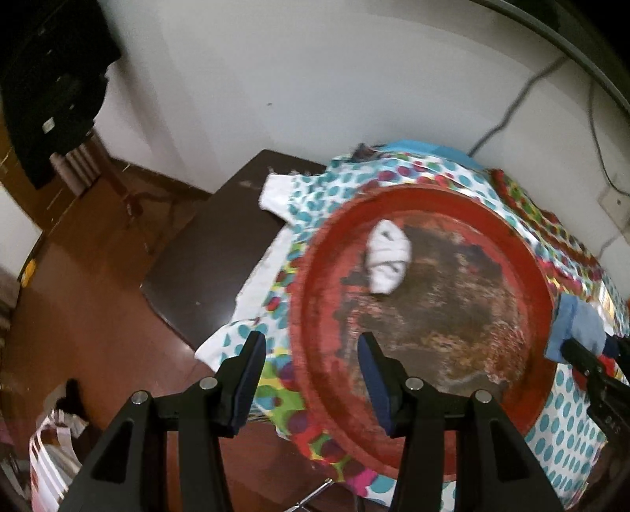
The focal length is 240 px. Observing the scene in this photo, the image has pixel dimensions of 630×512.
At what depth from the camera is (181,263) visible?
17.50 inches

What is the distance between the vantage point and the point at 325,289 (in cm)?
24.8

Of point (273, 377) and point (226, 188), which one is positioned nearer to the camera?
point (273, 377)

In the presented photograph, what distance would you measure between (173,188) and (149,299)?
1.048 meters

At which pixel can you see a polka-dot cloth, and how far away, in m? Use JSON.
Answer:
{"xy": [335, 184], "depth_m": 0.404}

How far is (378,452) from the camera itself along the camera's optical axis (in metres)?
0.163

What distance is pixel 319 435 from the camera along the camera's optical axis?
18.2 centimetres

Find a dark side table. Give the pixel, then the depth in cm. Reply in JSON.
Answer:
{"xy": [212, 252], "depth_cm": 45.3}

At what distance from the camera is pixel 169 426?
0.061 m

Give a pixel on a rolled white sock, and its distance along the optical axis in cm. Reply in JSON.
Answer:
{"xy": [386, 256], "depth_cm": 22.1}

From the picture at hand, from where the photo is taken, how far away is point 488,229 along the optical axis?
0.863ft

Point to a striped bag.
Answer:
(51, 452)

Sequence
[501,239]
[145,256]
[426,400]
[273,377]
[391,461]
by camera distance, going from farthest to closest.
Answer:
[145,256] → [501,239] → [273,377] → [391,461] → [426,400]

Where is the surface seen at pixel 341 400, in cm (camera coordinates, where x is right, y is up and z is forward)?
(2.8, -11.7, 19.6)

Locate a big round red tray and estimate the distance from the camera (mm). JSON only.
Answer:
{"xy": [315, 315], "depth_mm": 235}

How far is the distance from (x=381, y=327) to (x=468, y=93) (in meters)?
0.385

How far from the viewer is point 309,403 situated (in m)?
0.164

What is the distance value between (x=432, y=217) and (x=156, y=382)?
1.028 metres

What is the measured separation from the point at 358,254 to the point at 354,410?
163mm

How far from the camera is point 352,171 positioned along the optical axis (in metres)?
0.391

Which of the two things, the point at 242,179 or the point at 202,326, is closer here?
the point at 202,326

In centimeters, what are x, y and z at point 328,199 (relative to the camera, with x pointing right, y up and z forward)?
(3.0, 12.2, 39.6)
